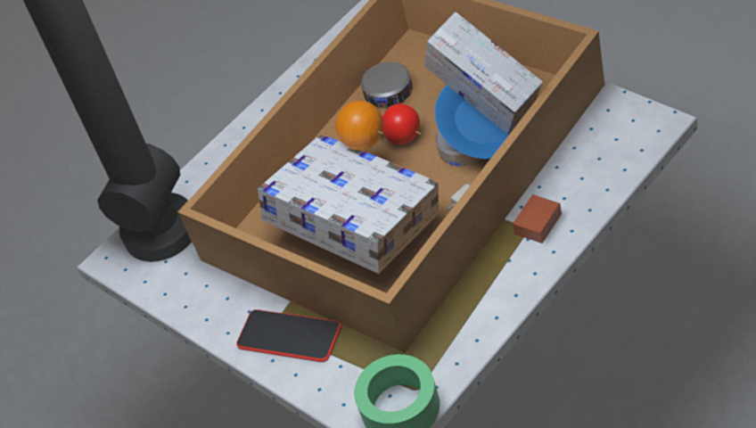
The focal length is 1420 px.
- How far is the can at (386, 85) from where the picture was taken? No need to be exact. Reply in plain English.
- It's about 2.4 meters away.
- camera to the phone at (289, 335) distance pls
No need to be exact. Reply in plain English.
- 2.1 meters or so.
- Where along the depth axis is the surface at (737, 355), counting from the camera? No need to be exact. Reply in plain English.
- Maybe 2.7 meters.
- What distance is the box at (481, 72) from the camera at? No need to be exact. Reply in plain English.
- Estimated at 2.2 meters.
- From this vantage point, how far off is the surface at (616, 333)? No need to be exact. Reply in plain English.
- I'd say 2.8 meters.
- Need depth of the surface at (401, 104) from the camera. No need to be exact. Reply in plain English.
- 2.3 meters or so.
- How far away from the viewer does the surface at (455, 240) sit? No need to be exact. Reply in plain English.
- About 2.1 meters from the camera.
